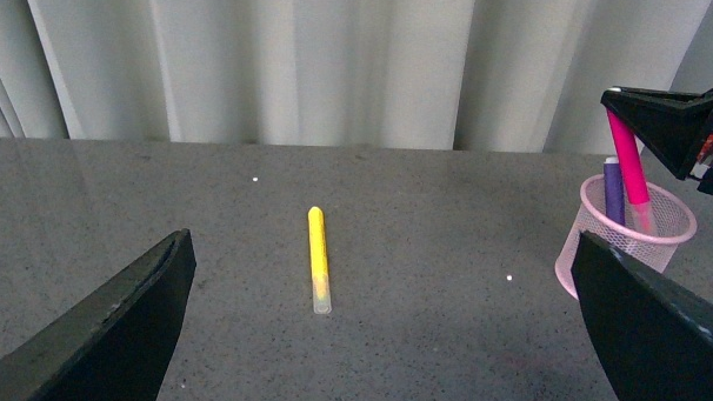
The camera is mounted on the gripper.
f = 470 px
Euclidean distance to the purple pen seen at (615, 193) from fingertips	15.4 inches
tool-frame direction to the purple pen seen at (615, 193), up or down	down
